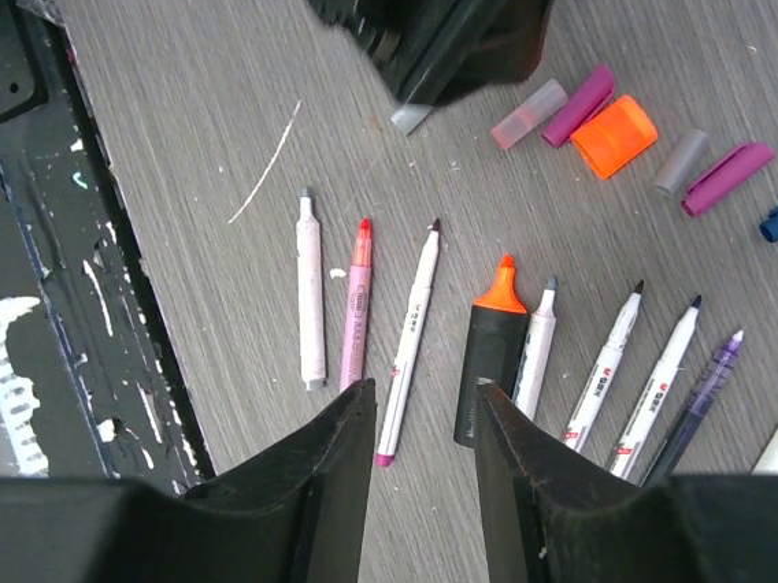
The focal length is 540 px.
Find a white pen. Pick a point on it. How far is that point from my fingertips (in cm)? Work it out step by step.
Where the fingertips would meet: at (423, 393), depth ~ 14.9 cm
White pen: at (418, 301), depth ~ 28.0 cm
Ahead = object depth - fingertip depth = 28.0 - 14.9 = 13.1 cm
Right of the fingertips ~ -0.4 cm
Down from the fingertips ~ -3.2 cm
Distance = sqrt(ahead**2 + right**2 + down**2) = sqrt(13.1**2 + (-0.4)**2 + (-3.2)**2) = 13.5 cm
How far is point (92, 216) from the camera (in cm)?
32.7
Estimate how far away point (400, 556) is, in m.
0.302
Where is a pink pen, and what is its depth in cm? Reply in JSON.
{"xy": [360, 267], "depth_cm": 28.4}
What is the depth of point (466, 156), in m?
0.277
